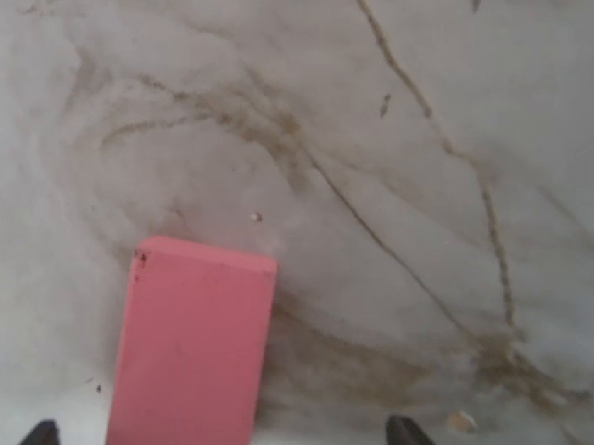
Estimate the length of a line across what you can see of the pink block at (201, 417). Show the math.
Physical size ≈ 2.8 cm
Edge pixels: (111, 403), (253, 425)
Size in the image = √((253 − 111)² + (425 − 403)²) = 144 px
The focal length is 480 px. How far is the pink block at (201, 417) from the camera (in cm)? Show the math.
Depth = focal length × physical size ÷ size in the image = 480 × 2.8 ÷ 144 = 9.3 cm
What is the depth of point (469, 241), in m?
0.10
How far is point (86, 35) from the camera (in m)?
0.11
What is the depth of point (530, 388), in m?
0.10
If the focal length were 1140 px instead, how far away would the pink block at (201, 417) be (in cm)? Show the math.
Depth = focal length × physical size ÷ size in the image = 1140 × 2.8 ÷ 144 = 22.2 cm
